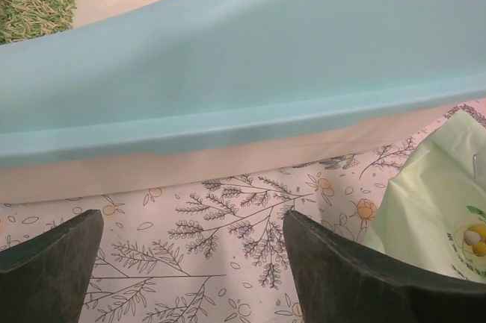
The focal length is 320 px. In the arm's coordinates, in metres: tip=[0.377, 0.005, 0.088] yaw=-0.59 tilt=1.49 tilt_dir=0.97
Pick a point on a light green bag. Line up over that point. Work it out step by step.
Light green bag: at (442, 227)
Where the gripper would land: (182, 273)
Error right in the image ≈ 0.148 m
Error up in the image ≈ 0.011 m
Image right, in the arm's axes = (cos(yaw), sin(yaw)) = (cos(-0.59), sin(-0.59)) = (0.831, -0.556)
Image up, in the arm's axes = (-sin(yaw), cos(yaw)) = (0.556, 0.831)
Move = error right · image right + error up · image up = 0.148 · (0.831, -0.556) + 0.011 · (0.556, 0.831) = (0.129, -0.073) m
Goal = tip + move = (0.377, 0.005) + (0.129, -0.073) = (0.506, -0.068) m
Distance to move = √(0.129² + (-0.073)²) = 0.148 m
Lined up to begin with (within 0.02 m)? 0.148 ≥ 0.02, so no
